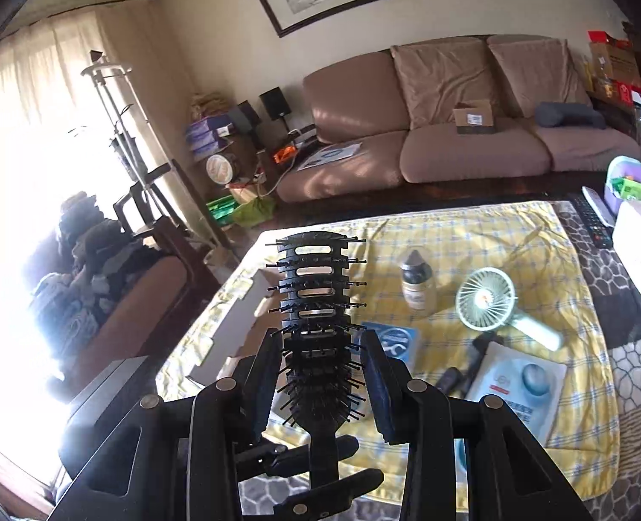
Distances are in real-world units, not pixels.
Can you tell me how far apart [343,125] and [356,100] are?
0.179 meters

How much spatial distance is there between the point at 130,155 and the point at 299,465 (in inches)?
59.03

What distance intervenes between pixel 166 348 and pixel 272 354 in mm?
1025

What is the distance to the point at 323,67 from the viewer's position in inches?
55.31

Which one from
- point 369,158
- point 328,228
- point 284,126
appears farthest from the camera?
point 284,126

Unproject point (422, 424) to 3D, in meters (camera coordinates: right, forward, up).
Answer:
(0.027, 0.056, -0.044)

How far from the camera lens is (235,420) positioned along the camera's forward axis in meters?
0.064

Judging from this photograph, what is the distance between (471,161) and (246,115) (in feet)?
4.921

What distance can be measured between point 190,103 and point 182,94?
0.381ft

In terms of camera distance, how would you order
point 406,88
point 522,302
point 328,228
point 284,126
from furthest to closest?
point 284,126 > point 406,88 > point 328,228 > point 522,302

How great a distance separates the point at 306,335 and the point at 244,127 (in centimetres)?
192.4

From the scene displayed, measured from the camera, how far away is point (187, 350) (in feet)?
1.568

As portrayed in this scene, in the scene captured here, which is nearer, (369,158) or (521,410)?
(521,410)

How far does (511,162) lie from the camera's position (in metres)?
0.733

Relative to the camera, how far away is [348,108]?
4.528ft

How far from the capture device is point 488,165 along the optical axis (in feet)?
2.579

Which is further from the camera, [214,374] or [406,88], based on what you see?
[406,88]

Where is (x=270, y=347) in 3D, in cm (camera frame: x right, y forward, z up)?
(-2.0, 10.0, -3.5)

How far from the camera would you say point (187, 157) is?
172.0 cm

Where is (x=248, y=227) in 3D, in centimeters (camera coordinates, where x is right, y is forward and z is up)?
(-44.7, 158.6, 20.8)

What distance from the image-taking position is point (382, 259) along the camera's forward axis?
487 millimetres

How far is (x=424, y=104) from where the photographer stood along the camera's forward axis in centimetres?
112.0
